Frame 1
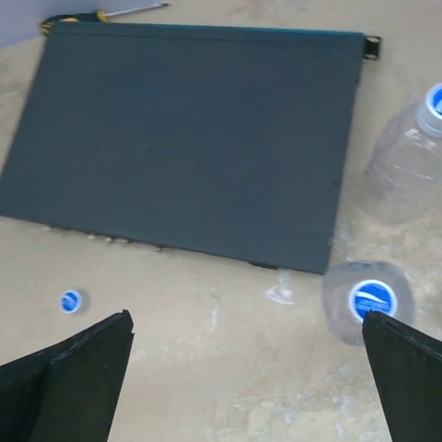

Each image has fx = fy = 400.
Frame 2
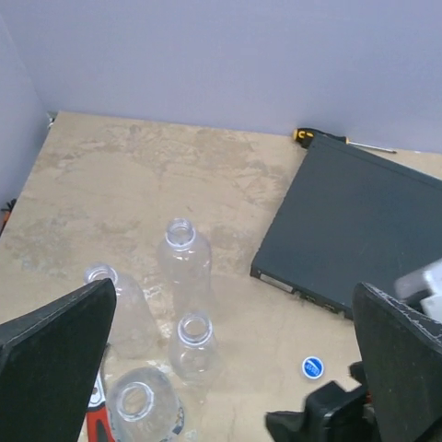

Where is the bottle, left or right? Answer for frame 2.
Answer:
left
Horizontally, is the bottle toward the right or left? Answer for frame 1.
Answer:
right
